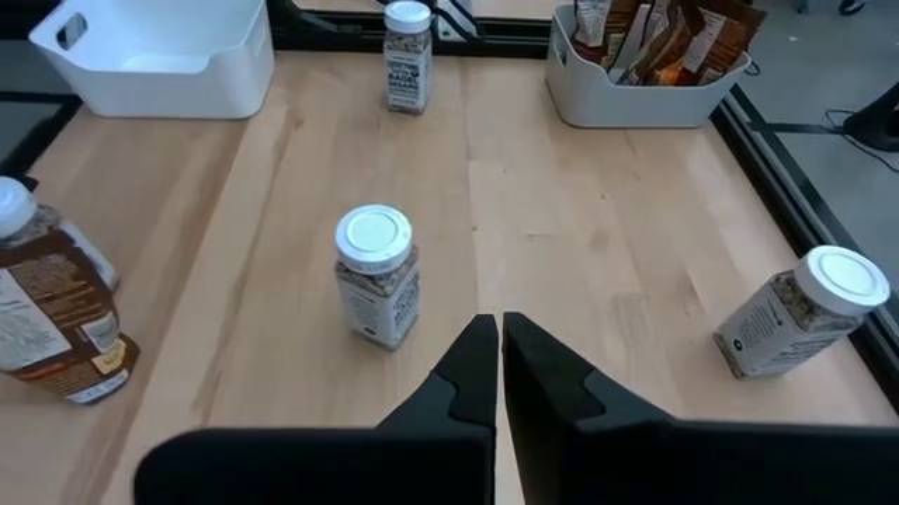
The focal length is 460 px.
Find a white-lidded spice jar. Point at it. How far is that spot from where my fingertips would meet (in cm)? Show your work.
Where the fingertips would meet: pixel (496, 331), depth ≈ 10.9 cm
White-lidded spice jar: pixel (809, 306), depth ≈ 27.7 cm
Forward = object depth - fingertip depth = 27.7 - 10.9 = 16.8 cm
Right of the fingertips ≈ 20.9 cm
Down from the fingertips ≈ 1.4 cm
Distance = sqrt(forward^2 + right^2 + down^2) = sqrt(16.8^2 + 20.9^2 + 1.4^2) = 26.9 cm
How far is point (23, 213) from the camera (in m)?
0.265
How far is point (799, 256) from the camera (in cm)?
41.4
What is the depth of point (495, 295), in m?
0.371
